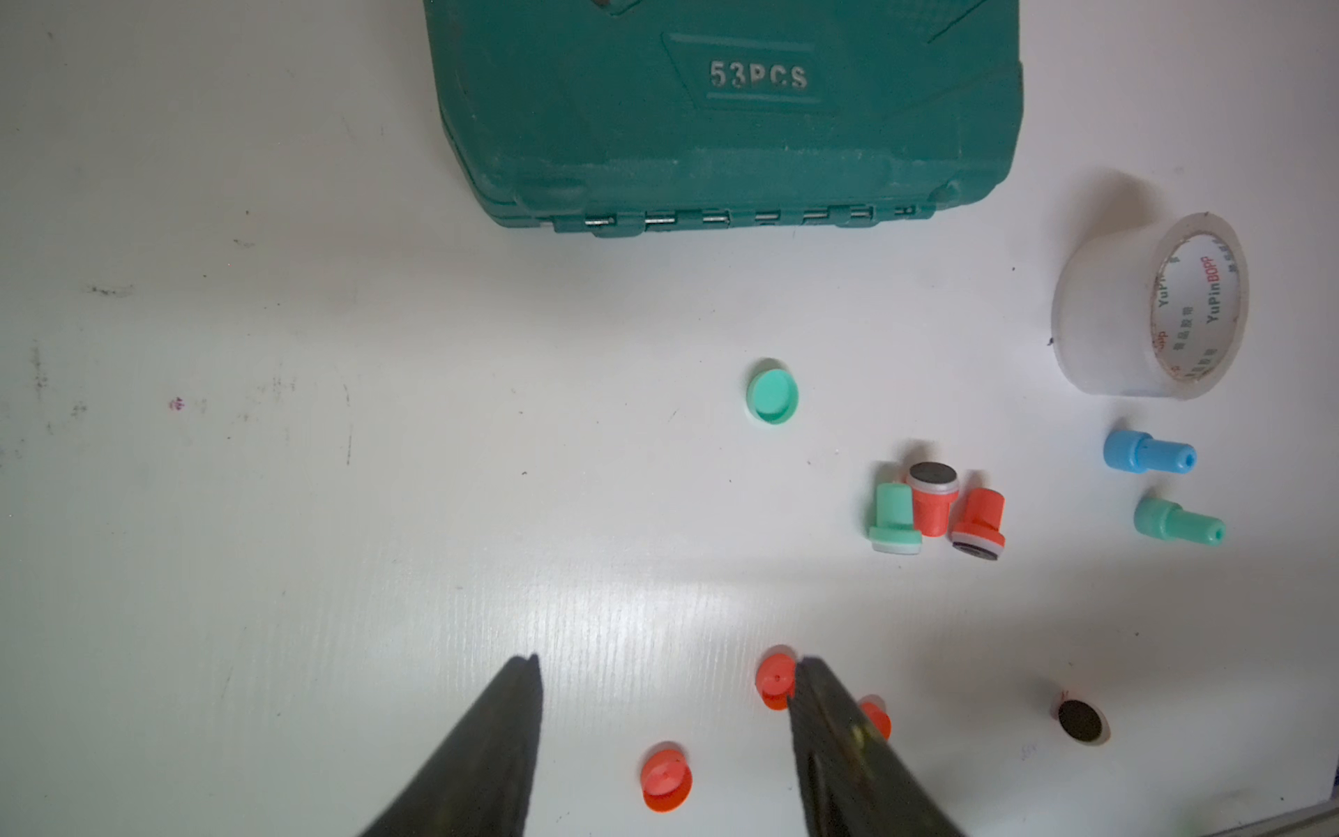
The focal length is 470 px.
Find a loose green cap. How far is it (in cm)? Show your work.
Pixel: (773, 396)
Edges: (766, 370), (779, 424)
Span in pixels = √((779 - 766)² + (424 - 370)²) = 56 px
Physical span ≈ 2.7 cm
Distance from the camera = focal length · physical span / span in pixels = 470 · 2.7 / 56 = 22.7 cm
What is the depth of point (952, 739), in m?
0.304
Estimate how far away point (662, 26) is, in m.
0.161
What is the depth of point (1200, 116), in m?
0.320
